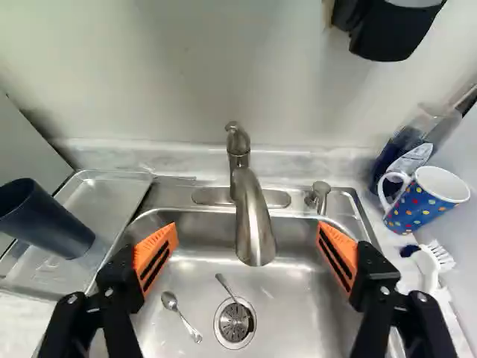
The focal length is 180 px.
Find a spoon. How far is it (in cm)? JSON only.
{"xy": [182, 317], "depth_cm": 48.1}
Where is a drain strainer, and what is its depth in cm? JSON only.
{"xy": [235, 323], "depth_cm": 47.9}
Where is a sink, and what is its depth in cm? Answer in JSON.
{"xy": [298, 306], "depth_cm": 49.3}
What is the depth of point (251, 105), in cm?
39.9
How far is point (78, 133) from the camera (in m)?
0.488
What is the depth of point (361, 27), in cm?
22.1
